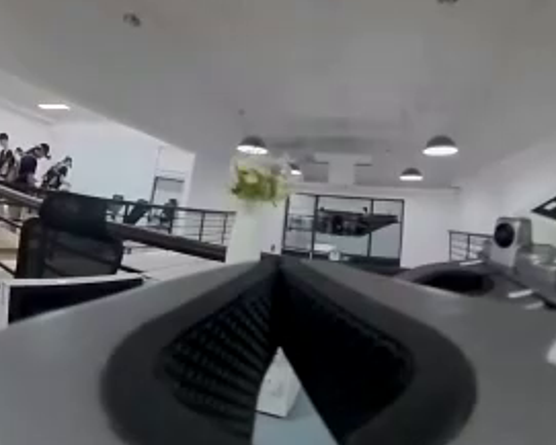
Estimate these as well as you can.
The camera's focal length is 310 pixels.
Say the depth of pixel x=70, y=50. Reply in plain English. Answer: 262 cm.
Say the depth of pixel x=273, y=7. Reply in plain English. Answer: 265 cm.
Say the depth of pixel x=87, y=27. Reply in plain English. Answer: 262 cm.
